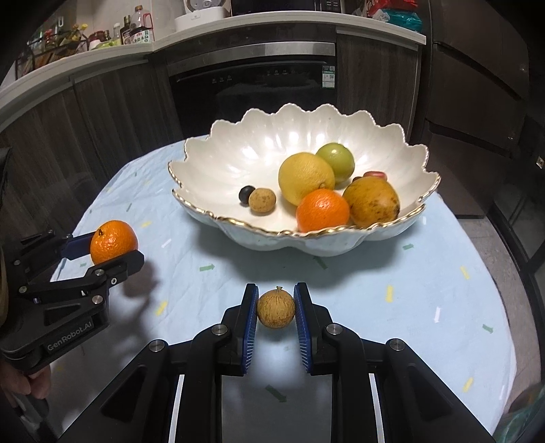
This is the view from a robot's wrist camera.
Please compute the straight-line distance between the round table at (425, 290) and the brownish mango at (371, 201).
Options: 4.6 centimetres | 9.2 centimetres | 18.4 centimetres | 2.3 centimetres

9.2 centimetres

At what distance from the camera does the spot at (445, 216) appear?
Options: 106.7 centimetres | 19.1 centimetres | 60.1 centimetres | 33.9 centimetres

19.1 centimetres

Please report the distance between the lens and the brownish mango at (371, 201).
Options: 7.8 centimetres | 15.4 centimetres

15.4 centimetres

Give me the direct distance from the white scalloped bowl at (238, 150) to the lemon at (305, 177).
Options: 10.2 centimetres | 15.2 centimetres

15.2 centimetres

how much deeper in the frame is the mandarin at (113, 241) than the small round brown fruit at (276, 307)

2.0 centimetres.

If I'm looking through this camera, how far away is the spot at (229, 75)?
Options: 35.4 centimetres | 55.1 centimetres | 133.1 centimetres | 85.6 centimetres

55.1 centimetres

